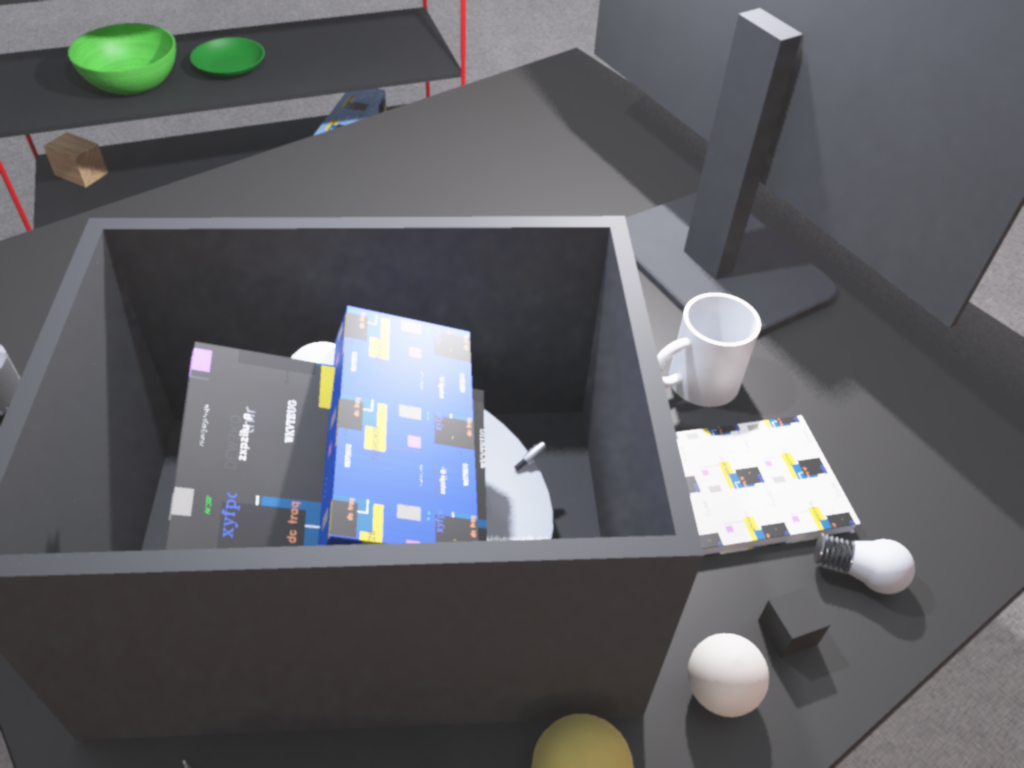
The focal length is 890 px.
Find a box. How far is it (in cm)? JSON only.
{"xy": [399, 435], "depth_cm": 55.7}
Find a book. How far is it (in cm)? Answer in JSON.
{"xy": [761, 486], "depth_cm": 76.9}
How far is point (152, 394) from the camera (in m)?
0.75
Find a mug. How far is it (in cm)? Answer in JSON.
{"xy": [707, 360], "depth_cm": 80.4}
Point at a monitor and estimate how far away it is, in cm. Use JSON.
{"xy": [830, 140], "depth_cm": 78.5}
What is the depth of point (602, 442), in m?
0.72
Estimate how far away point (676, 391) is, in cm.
85.7
